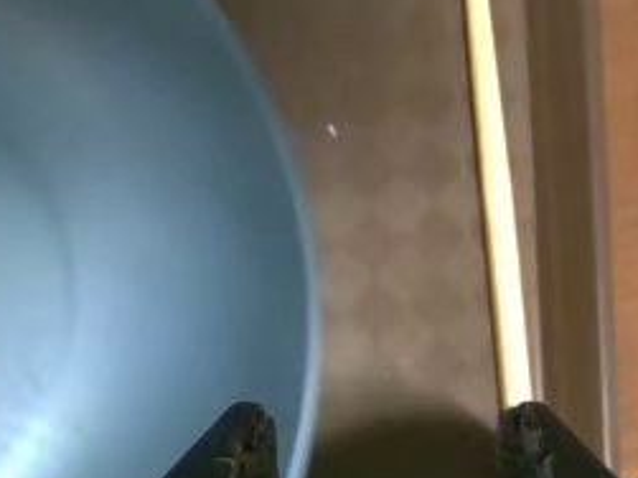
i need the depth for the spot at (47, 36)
~17.3 centimeters
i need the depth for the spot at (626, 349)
~23.4 centimeters
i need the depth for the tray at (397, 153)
~20.8 centimeters
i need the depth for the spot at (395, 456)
~21.6 centimeters
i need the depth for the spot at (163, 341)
~18.6 centimeters
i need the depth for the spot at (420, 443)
~21.8 centimeters
